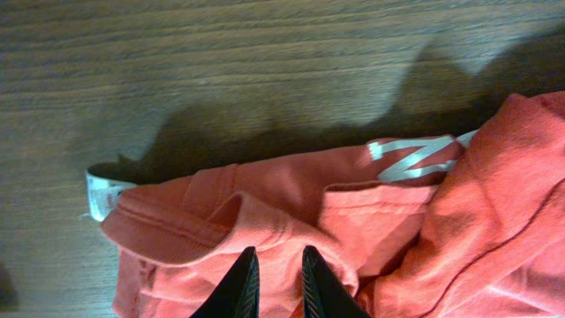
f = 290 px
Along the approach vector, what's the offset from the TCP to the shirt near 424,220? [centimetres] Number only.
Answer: 4.5
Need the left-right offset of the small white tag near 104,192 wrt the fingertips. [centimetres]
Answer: left by 10.1
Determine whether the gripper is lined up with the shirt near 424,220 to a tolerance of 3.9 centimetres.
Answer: No.
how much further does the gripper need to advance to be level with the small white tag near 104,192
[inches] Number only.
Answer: 2.6
